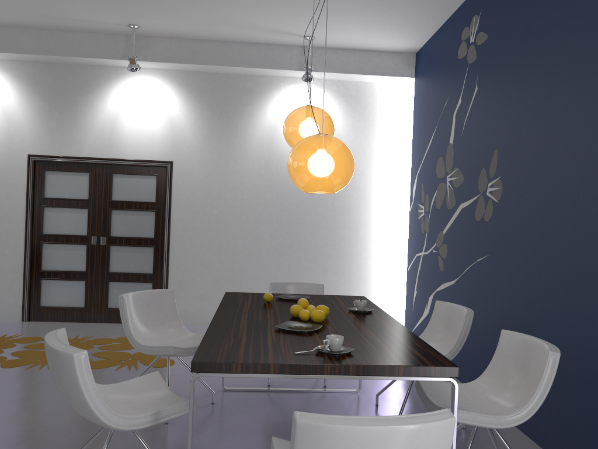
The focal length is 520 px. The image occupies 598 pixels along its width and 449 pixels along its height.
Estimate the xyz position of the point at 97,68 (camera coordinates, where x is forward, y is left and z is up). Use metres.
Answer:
(6.43, 2.50, 1.93)

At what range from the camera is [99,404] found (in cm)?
218

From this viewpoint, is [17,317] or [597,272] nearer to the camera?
[597,272]

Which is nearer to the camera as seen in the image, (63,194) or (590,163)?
(590,163)

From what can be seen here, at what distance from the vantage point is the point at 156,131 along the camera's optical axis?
255 inches

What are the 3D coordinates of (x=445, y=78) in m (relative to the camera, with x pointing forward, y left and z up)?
(5.32, -1.50, 1.50)

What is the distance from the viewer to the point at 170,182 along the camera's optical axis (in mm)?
6498

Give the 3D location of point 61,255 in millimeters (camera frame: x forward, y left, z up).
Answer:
(6453, 2958, -389)

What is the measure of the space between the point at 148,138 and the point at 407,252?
361cm

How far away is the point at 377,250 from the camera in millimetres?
6704

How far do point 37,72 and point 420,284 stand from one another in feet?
17.3

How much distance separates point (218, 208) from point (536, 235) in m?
4.06

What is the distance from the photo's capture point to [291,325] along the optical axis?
2.88 metres

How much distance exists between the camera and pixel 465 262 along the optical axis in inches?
182

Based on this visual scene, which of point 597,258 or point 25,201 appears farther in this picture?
point 25,201

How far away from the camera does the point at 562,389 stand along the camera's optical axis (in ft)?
10.1

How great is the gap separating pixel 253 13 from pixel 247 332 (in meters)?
3.83

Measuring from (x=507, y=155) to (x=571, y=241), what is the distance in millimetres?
1050

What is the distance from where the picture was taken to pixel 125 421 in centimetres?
225

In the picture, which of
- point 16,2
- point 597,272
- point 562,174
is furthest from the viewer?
point 16,2

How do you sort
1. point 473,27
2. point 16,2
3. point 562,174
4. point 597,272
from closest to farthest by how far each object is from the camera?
point 597,272 < point 562,174 < point 473,27 < point 16,2

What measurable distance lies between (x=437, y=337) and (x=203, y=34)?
4324mm

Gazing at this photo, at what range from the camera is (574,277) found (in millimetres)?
3006
